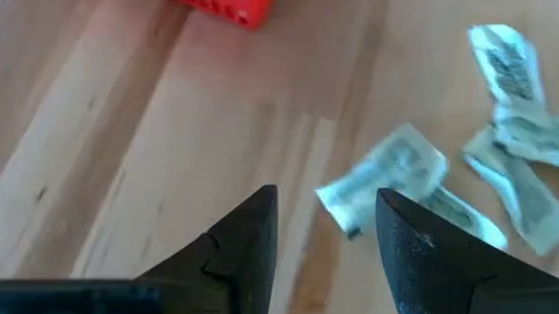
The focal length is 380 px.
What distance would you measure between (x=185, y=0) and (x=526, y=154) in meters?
0.184

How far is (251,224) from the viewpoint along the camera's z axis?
0.267 feet

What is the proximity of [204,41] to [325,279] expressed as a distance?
12.7cm

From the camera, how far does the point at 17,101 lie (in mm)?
170

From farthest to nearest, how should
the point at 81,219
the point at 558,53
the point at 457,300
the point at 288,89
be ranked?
the point at 558,53 → the point at 288,89 → the point at 81,219 → the point at 457,300

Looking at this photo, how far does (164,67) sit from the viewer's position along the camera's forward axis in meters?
0.181

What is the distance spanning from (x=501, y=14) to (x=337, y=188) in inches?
5.79

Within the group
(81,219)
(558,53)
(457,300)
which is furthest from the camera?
(558,53)

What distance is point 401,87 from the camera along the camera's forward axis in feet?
0.620

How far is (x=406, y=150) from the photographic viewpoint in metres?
0.174

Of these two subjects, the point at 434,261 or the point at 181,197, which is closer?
the point at 434,261

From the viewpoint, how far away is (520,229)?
170 mm

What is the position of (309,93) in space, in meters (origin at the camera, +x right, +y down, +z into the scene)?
(0.015, -0.031, 0.184)

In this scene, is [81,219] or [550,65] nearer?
[81,219]

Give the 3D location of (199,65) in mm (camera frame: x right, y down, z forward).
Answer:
(-39, -45, 183)

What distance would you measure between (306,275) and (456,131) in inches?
4.07

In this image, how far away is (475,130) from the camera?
18.6 cm

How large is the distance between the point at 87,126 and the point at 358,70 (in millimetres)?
131

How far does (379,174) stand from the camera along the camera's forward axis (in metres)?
0.167

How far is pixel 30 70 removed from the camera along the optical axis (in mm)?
175

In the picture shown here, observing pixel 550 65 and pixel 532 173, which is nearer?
pixel 532 173

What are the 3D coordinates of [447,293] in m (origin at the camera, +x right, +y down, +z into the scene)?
(0.030, 0.024, 0.066)

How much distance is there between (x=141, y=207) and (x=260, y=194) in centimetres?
8.2
